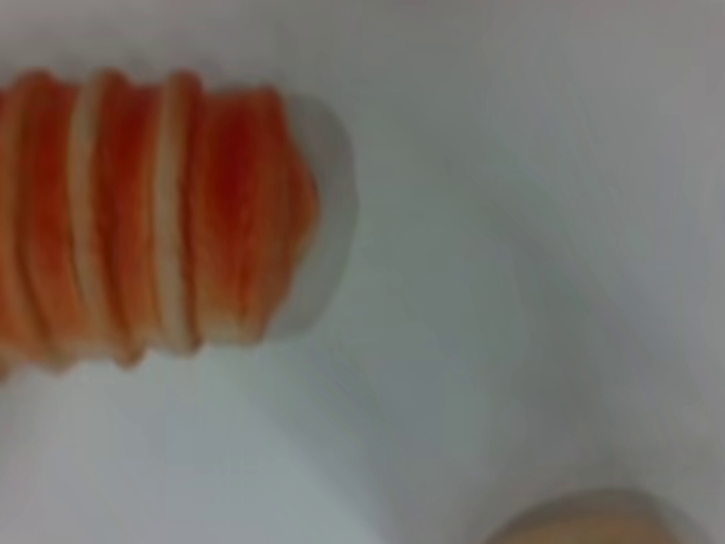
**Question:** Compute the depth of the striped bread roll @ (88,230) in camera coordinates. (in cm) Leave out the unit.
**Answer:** 17.4

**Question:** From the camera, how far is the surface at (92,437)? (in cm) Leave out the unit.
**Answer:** 21.1

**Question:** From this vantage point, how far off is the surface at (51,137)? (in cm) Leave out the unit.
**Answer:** 17.9

